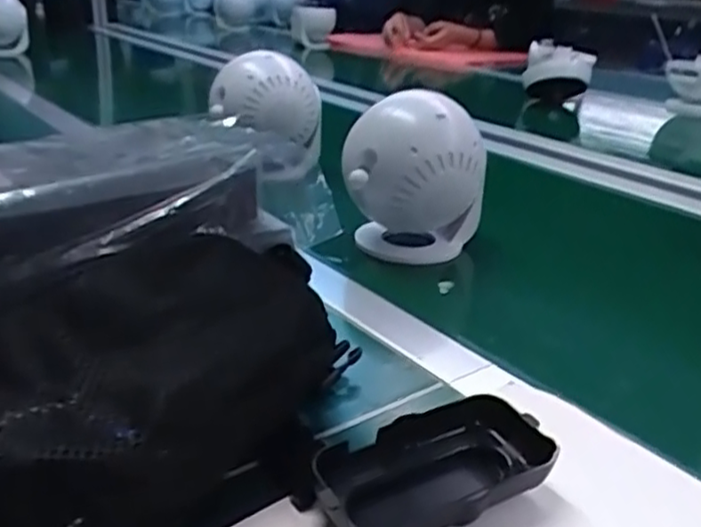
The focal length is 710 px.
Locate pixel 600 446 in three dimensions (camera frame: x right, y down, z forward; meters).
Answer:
(0.124, 0.090, 0.351)

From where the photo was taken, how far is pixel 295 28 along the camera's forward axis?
1739 millimetres

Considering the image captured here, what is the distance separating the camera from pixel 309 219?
492mm

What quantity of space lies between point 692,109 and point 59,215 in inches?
44.59

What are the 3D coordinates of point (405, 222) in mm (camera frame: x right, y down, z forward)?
(45, -33, 578)

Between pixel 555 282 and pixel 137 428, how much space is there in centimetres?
55.5

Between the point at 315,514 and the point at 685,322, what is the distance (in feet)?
1.98

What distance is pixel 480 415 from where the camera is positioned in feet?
1.11

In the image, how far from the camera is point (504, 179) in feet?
2.14

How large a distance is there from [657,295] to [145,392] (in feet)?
2.07

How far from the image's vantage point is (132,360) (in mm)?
306

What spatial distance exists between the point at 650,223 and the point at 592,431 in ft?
1.38

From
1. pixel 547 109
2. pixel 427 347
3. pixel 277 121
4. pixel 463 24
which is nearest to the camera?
pixel 427 347

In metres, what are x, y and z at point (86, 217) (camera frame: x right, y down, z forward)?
(-0.147, -0.026, 0.396)

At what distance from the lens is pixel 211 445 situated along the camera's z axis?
0.32m

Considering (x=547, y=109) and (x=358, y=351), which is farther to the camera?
(x=547, y=109)

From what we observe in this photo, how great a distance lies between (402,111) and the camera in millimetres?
537

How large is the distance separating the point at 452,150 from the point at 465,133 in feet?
0.06

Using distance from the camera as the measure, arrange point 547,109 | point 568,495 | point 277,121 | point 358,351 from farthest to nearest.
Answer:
point 547,109 → point 277,121 → point 358,351 → point 568,495

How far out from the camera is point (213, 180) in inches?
17.32

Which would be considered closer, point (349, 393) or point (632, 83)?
point (349, 393)

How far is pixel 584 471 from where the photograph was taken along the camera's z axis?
0.34 meters

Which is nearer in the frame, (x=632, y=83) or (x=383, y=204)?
(x=383, y=204)
